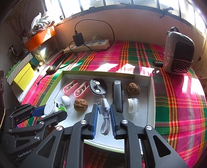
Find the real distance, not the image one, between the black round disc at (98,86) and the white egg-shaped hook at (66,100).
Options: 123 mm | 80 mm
80 mm
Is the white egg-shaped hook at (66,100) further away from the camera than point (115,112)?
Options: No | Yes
Yes
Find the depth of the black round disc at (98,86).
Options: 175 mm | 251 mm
175 mm
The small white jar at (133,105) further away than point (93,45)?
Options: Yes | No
No
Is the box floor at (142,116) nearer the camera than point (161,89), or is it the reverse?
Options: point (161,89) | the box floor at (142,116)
the box floor at (142,116)
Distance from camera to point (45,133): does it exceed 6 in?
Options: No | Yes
No
